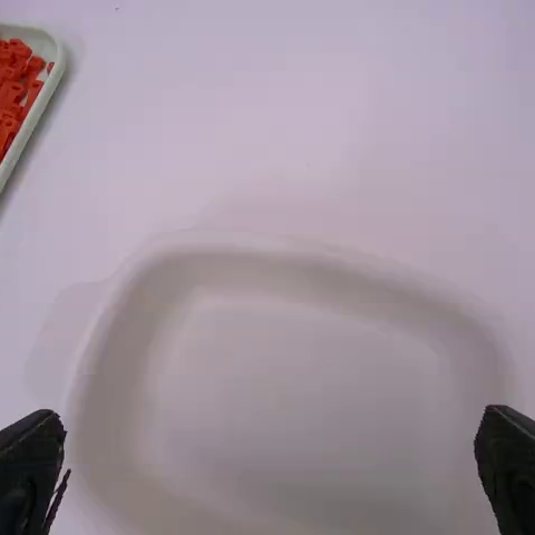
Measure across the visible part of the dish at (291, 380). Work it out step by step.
Actual size ≈ 18.6 cm
Edge pixels: (75, 389), (504, 389)
Apparent size = 504 − 75 = 429 px
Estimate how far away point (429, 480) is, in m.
0.197
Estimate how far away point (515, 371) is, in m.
0.178
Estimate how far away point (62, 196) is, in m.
0.276
